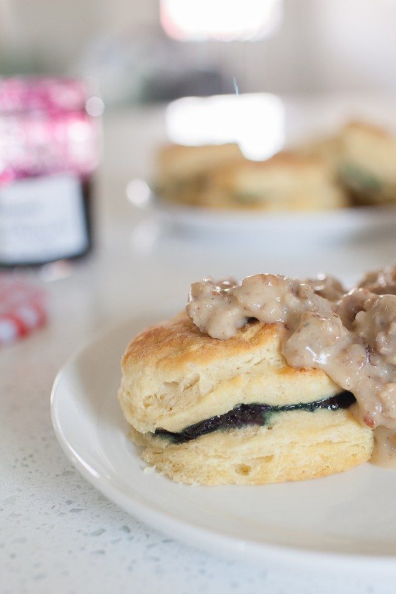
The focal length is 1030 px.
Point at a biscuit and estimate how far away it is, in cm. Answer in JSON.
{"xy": [229, 388], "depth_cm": 28.3}
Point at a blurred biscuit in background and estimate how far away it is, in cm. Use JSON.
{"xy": [275, 184], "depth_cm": 53.8}
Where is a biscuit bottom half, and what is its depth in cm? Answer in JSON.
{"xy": [263, 450], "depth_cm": 28.3}
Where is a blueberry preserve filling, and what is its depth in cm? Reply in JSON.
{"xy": [254, 417], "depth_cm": 28.5}
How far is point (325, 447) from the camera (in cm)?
28.7
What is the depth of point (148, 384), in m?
0.289
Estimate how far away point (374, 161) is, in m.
0.552
